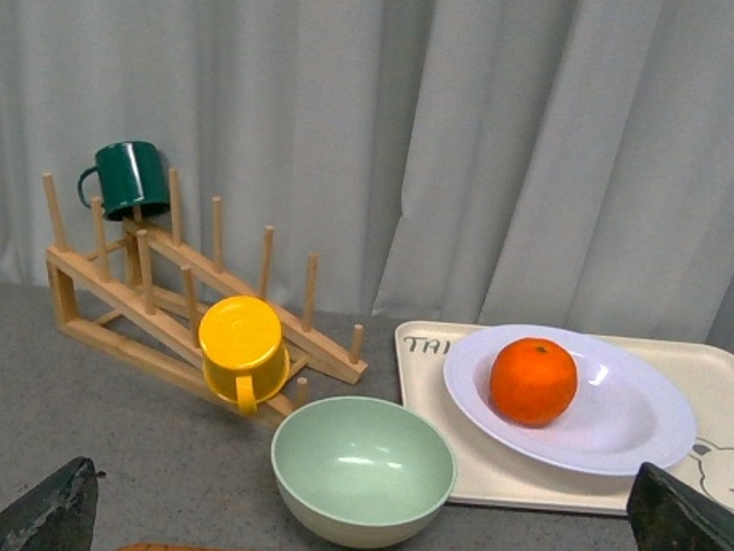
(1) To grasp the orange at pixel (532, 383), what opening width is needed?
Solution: about 2.9 in
